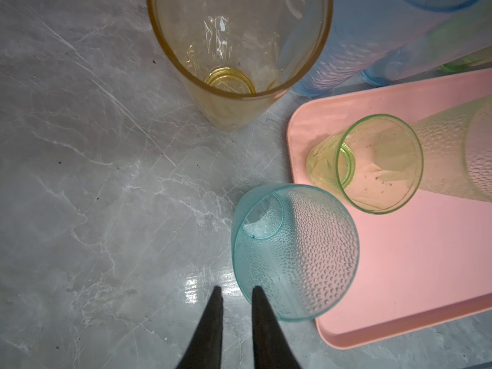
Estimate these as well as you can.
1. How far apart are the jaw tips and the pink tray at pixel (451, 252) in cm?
31.4
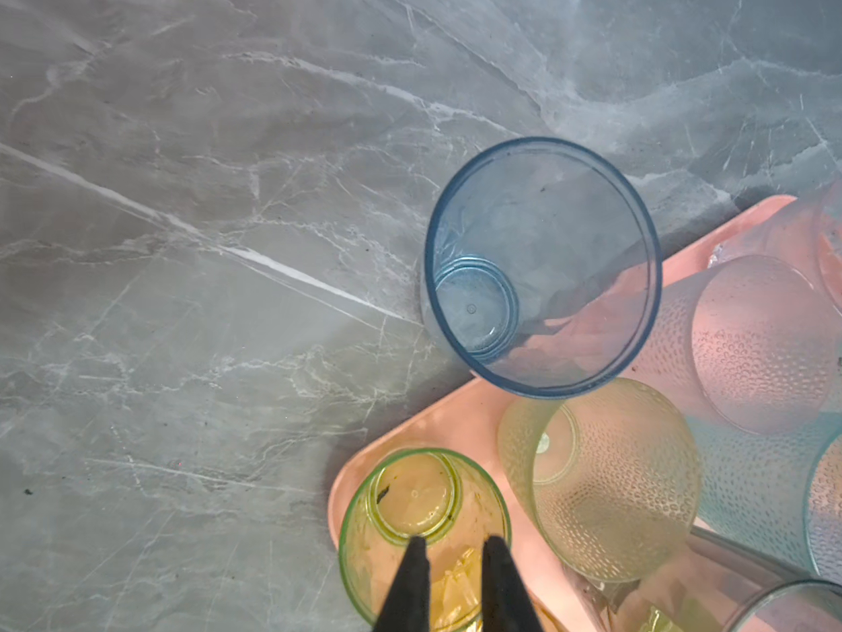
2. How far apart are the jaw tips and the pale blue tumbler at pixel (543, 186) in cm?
12.2
